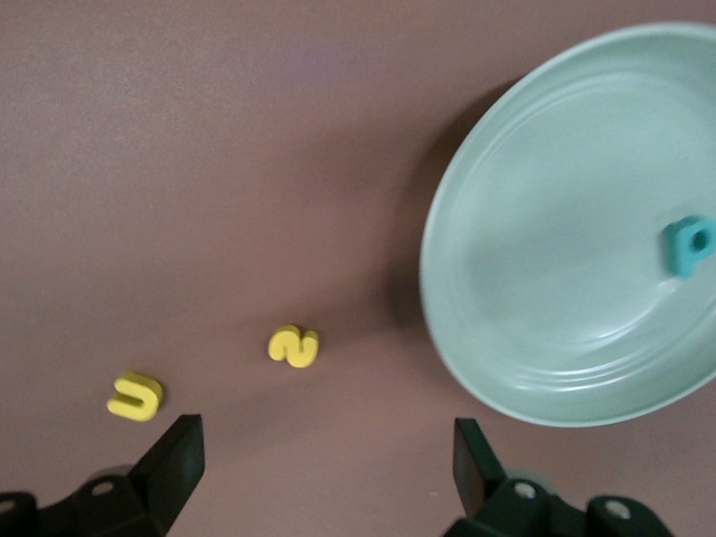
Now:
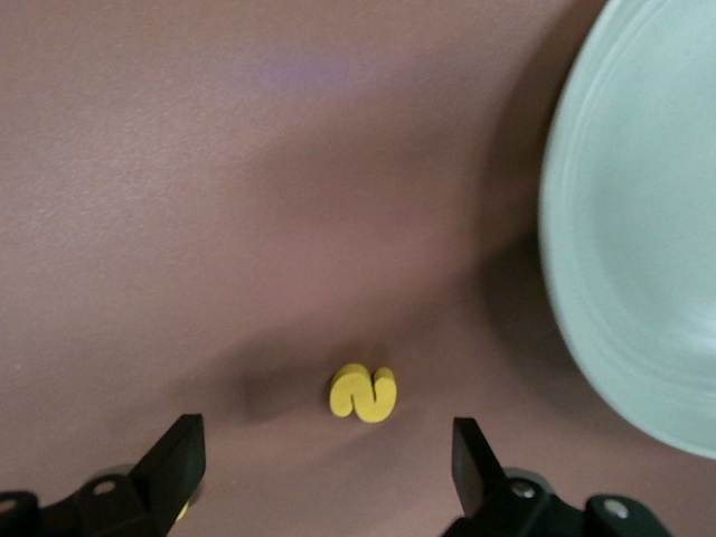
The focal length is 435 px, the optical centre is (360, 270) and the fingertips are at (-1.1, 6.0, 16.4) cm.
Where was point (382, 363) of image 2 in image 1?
[310, 326]
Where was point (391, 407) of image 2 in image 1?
[311, 358]
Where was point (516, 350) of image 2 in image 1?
[404, 331]
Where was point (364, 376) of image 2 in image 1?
[296, 334]
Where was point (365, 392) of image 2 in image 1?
[295, 345]
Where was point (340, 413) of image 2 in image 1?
[275, 357]
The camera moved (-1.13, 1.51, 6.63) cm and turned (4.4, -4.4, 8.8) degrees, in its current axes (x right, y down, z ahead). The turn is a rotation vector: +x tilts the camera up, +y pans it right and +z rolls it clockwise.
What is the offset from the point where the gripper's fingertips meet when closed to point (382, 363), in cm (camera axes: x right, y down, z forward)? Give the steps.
In image 1: (310, 326)
Lens distortion: small
Corrected for the turn = (310, 326) rotated by (-4.4, 4.4, -8.8) degrees = (355, 364)
Parallax in x = 355 - 382 = -27 px
Pixels from centre = 355 - 360 = -5 px
Depth = (focal length * move right - pixels from centre * move ahead) / parallax = (435 * (-1.13) - (-5) * 6.63) / (-27) = (-491.55 - (-33.15)) / (-27) = -458.4 / (-27) = 17.0 cm
Right of the camera = (x - centre x) * depth / focal length = (382 - 360) * 17.0 / 435 = 0.9 cm
Down from the camera = (y - centre y) * depth / focal length = (363 - 270) * 17.0 / 435 = 3.6 cm
From the fingertips = (right, down, depth) - fingertips = (0.9, 3.6, 17.0) - (-1.1, 6.0, 16.4) = (2.0, -2.4, 0.6) cm
Between the fingers? no
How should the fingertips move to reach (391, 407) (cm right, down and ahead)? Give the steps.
In image 1: (311, 358)
Lens distortion: small
Corrected for the turn = (311, 358) rotated by (-4.4, 4.4, -8.8) degrees = (361, 397)
Parallax in x = 361 - 391 = -30 px
Pixels from centre = 361 - 360 = 1 px
Depth = (focal length * move right - pixels from centre * move ahead) / parallax = (435 * (-1.13) - 1 * 6.63) / (-30) = (-491.55 - 6.63) / (-30) = -498.18 / (-30) = 16.6 cm
Right of the camera = (x - centre x) * depth / focal length = (391 - 360) * 16.6 / 435 = 1.2 cm
Down from the camera = (y - centre y) * depth / focal length = (407 - 270) * 16.6 / 435 = 5.2 cm
From the fingertips = (right, down, depth) - fingertips = (1.2, 5.2, 16.6) - (-1.1, 6.0, 16.4) = (2.3, -0.8, 0.2) cm
Between the fingers? maybe
